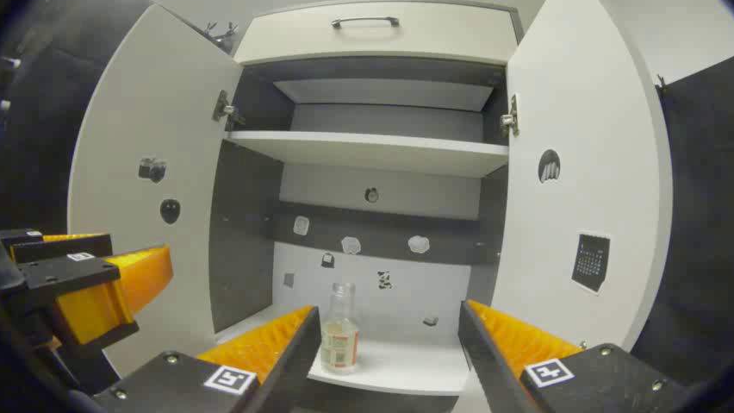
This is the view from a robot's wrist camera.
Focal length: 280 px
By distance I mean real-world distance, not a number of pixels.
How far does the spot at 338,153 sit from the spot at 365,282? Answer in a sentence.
The spot at 365,282 and the spot at 338,153 sit about 40.1 cm from each other.
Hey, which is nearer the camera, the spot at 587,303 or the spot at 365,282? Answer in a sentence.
Looking at the spot at 587,303 and the spot at 365,282, what sits nearer the lens is the spot at 587,303.
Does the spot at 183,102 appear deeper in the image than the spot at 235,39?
nope
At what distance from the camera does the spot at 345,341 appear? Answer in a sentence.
The spot at 345,341 sits 35.7 cm from the camera.
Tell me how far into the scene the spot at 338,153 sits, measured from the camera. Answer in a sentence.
The distance from the camera to the spot at 338,153 comes out to 47.9 cm.
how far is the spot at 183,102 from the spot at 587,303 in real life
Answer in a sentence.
The Euclidean distance from the spot at 587,303 to the spot at 183,102 measures 51.4 cm.
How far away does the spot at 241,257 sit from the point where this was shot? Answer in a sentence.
In this image, the depth of the spot at 241,257 is roughly 54.4 cm.
